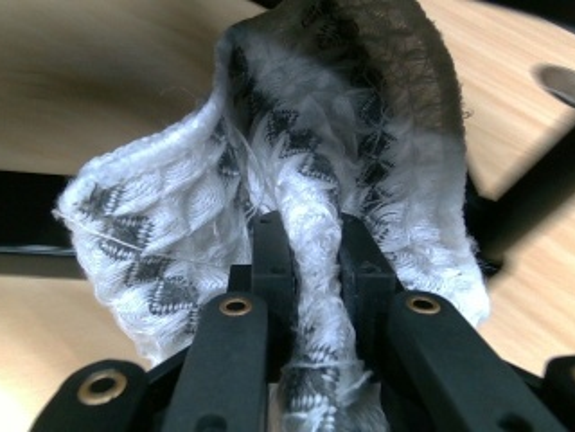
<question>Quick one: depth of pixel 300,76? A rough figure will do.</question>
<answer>103mm</answer>
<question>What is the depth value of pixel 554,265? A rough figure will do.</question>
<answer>153mm</answer>
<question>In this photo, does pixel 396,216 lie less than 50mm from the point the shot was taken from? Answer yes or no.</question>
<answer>No</answer>
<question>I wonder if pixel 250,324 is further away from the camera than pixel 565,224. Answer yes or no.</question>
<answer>No</answer>
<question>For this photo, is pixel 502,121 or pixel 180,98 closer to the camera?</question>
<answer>Pixel 180,98</answer>
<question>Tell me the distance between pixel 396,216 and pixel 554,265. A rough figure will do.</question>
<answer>94mm</answer>
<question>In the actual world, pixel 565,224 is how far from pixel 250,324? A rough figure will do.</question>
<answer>162mm</answer>
